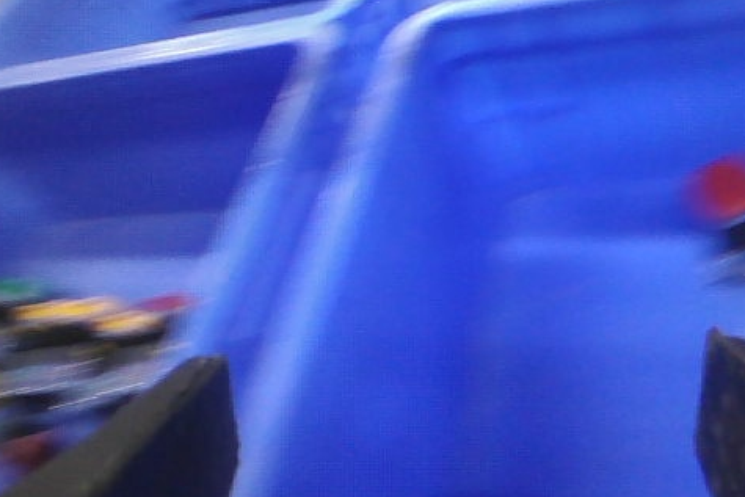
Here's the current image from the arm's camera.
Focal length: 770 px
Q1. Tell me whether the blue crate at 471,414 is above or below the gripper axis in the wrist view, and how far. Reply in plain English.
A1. Just 20.6 cm down.

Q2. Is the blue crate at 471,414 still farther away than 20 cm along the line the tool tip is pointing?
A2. Yes

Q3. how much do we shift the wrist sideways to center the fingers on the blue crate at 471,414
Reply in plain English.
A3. My estimate is 0.7 cm to the right.

